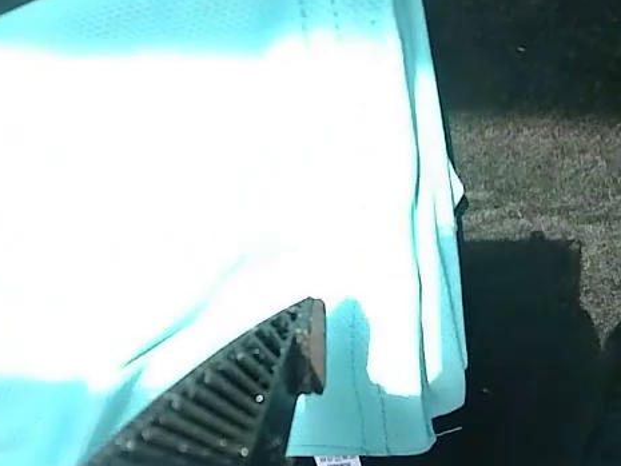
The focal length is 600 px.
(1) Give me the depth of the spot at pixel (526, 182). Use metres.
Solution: 0.170
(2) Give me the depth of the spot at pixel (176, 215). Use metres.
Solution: 0.163
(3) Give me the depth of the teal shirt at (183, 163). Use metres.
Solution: 0.158
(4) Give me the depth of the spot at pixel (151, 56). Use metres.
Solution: 0.150
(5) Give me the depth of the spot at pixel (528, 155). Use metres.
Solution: 0.167
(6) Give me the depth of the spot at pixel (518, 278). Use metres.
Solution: 0.181
